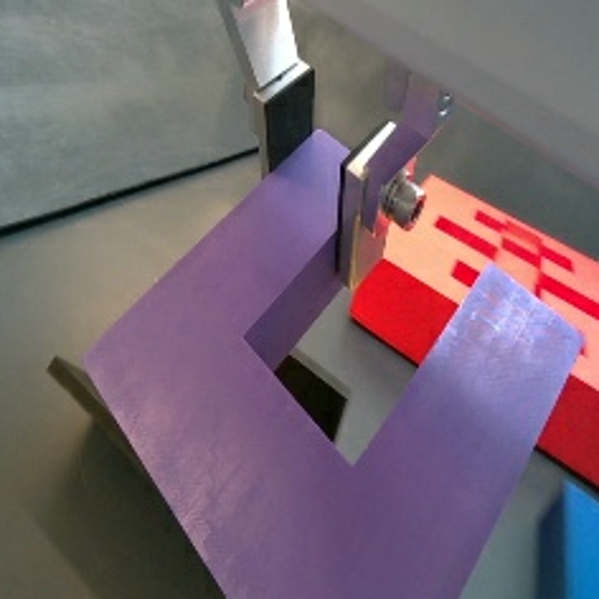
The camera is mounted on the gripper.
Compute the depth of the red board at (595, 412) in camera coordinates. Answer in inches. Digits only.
10.3
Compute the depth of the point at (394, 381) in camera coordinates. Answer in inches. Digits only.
11.8
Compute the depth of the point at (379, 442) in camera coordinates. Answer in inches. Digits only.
5.6
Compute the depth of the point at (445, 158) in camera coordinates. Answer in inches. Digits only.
21.6
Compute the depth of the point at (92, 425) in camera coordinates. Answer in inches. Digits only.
8.3
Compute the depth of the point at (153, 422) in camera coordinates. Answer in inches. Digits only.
5.8
